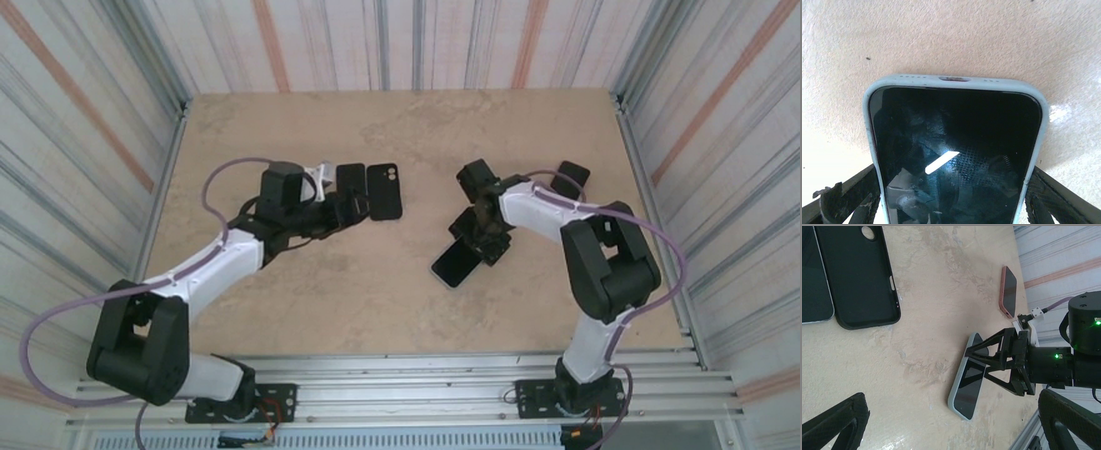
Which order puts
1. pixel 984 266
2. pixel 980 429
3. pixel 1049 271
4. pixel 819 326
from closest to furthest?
pixel 819 326 → pixel 980 429 → pixel 984 266 → pixel 1049 271

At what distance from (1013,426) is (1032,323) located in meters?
0.278

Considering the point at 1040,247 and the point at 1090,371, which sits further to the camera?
the point at 1040,247

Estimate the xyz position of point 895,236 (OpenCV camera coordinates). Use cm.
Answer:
(-7.7, -14.2, 25.7)

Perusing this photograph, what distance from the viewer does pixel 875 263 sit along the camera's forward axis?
0.736 ft

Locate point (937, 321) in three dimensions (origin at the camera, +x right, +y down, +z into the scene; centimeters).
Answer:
(-2.0, -2.4, 29.6)

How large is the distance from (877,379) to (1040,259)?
71.4 cm

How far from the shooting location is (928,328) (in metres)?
0.279

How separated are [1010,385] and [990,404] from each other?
9.6cm

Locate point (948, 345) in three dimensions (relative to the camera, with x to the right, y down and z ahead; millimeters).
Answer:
(-1, 14, 309)

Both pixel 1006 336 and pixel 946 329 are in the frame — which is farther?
pixel 946 329

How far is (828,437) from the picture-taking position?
66mm

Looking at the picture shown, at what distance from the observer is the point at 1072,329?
221 millimetres

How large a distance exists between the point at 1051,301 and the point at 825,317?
709 millimetres

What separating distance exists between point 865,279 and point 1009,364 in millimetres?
219

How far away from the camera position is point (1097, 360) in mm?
219

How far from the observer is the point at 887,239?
24.7 centimetres

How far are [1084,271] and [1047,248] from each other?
153mm

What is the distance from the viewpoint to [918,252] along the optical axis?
0.940 ft

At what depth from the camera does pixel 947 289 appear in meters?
0.327

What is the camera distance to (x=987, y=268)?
45.8 cm

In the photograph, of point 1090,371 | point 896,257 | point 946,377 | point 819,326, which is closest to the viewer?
point 819,326

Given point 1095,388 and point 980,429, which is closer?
point 1095,388
